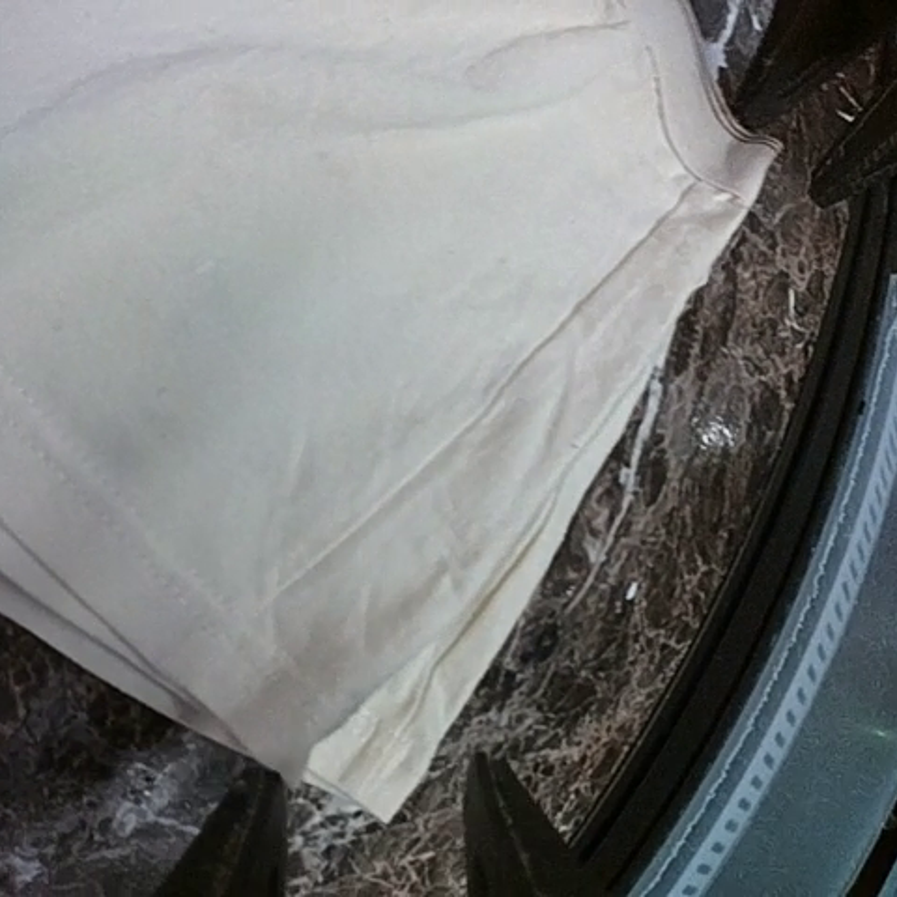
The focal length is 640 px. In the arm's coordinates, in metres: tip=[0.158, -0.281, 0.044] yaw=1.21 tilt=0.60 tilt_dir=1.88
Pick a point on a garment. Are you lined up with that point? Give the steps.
Garment: pixel (230, 327)
Where the gripper would land if lowered vertically: (314, 729)
Error right in the image ≈ -0.013 m
Error up in the image ≈ 0.074 m
Image right, in the arm's axes = (cos(yaw), sin(yaw)) = (cos(1.21), sin(1.21)) = (0.353, 0.936)
Image up, in the arm's axes = (-sin(yaw), cos(yaw)) = (-0.936, 0.353)
Move = error right × image right + error up × image up = -0.013 × (0.353, 0.936) + 0.074 × (-0.936, 0.353) = (-0.074, 0.014) m
Target = tip + move = (0.158, -0.281) + (-0.074, 0.014) = (0.084, -0.267) m
Length of the move = √((-0.074)² + 0.014²) = 0.075 m
Lined up (within 0.02 m)? 0.075 ≥ 0.02, so no
